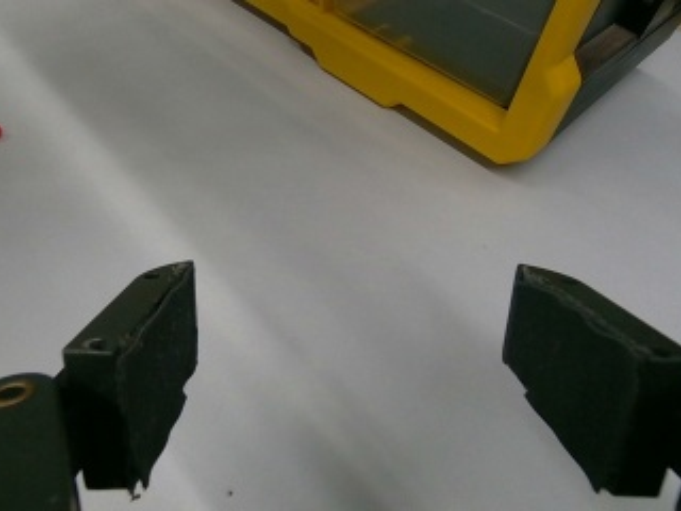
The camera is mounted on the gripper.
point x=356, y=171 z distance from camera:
22 centimetres
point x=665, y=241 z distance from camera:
21 centimetres
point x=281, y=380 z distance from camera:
16 centimetres
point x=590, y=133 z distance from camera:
25 centimetres
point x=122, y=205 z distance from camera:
20 centimetres
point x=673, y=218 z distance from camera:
21 centimetres
